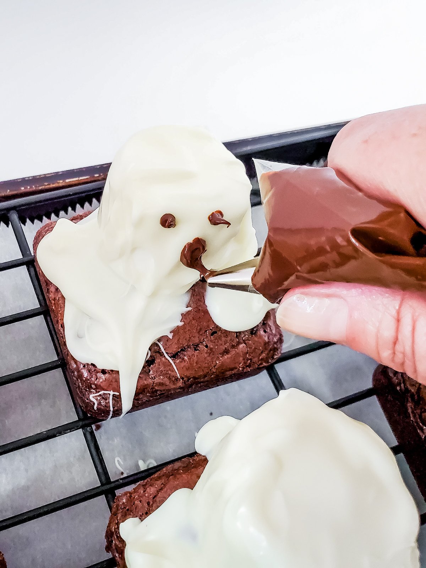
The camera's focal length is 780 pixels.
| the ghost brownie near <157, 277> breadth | 6 cm |
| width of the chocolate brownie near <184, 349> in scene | 5 cm |
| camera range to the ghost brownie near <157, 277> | 18 cm |
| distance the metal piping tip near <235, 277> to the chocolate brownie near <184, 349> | 3 cm |
